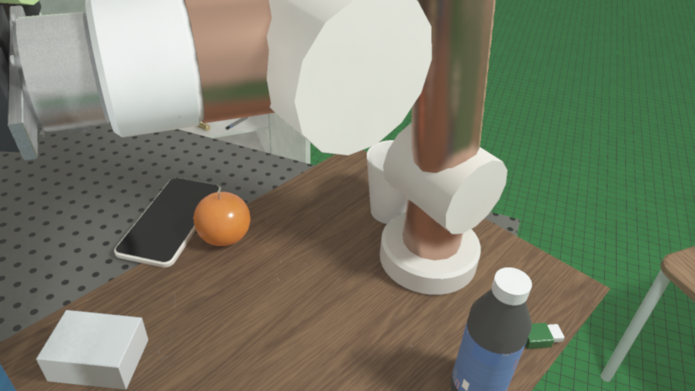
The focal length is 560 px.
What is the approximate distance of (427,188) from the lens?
575 millimetres

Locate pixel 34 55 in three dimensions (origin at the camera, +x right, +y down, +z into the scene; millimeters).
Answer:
(-141, -63, 252)

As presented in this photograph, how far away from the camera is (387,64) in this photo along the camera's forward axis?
0.295m

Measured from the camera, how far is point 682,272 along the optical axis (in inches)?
49.91

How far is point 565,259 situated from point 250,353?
1.609 m

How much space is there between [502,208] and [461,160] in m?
1.658

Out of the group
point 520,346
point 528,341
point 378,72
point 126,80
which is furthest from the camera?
point 528,341

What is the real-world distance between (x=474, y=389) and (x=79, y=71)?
1.411 feet

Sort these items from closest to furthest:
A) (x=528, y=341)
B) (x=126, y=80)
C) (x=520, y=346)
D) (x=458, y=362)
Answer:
(x=126, y=80) → (x=520, y=346) → (x=458, y=362) → (x=528, y=341)

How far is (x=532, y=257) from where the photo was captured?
2.325 ft

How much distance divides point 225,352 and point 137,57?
39.4cm

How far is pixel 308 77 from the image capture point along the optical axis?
0.875ft

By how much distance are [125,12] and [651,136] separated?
2796 mm

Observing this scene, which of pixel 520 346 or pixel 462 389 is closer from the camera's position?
pixel 520 346

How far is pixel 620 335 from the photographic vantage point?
1.696 meters

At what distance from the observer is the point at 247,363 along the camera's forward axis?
57.1 cm

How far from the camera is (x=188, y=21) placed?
269mm

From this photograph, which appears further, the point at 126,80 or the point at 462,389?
the point at 462,389

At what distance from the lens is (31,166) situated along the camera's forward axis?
81.4 centimetres

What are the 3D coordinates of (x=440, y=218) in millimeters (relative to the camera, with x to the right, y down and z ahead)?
(96, 24, 575)

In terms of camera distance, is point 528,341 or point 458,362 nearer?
point 458,362

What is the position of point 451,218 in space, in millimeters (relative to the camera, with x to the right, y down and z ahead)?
(106, 23, 573)

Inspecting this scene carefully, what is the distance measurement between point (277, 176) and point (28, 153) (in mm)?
570
